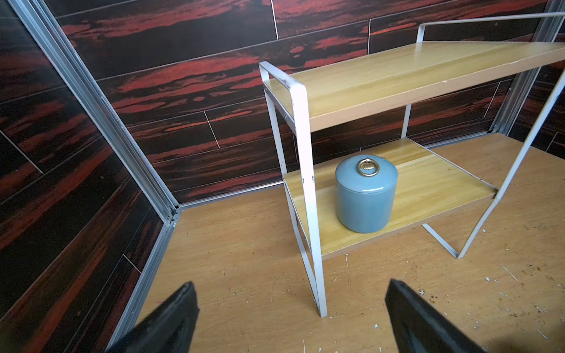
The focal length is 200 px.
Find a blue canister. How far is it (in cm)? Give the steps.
Pixel: (365, 174)
Opposite edges: (366, 154), (366, 232)
Apparent span = 232 − 154 = 78 px
True span ≈ 9.6 cm
Distance from the camera = focal length × true span ÷ apparent span = 200 × 9.6 ÷ 78 = 24.6 cm
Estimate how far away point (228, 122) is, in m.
0.547
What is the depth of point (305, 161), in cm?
17.3
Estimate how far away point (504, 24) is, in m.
0.535
